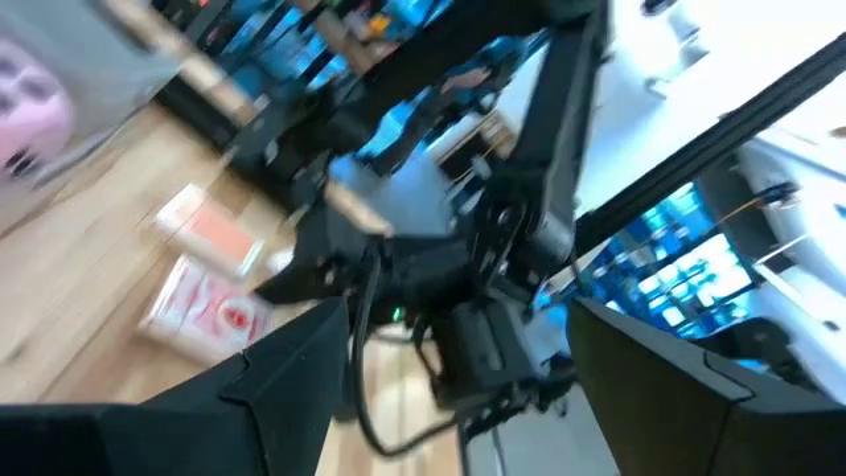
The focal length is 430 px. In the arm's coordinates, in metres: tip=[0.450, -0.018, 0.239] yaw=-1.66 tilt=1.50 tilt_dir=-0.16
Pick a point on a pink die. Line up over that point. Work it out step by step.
Pink die: at (36, 111)
Where the gripper would land: below the image
Offset right in the image ~ -0.185 m
Offset up in the image ~ 0.167 m
Image right, in the arm's axes = (cos(yaw), sin(yaw)) = (cos(-1.66), sin(-1.66)) = (-0.089, -0.996)
Image up, in the arm's axes = (-sin(yaw), cos(yaw)) = (0.996, -0.089)
Move = offset right * image right + offset up * image up = -0.185 * (-0.089, -0.996) + 0.167 * (0.996, -0.089) = (0.183, 0.169) m
Target = tip + move = (0.450, -0.018) + (0.183, 0.169) = (0.633, 0.151) m
Distance to move = sqrt(0.183**2 + 0.169**2) = 0.249 m
Already lined up (within 0.02 m)? 0.249 >= 0.02, so no
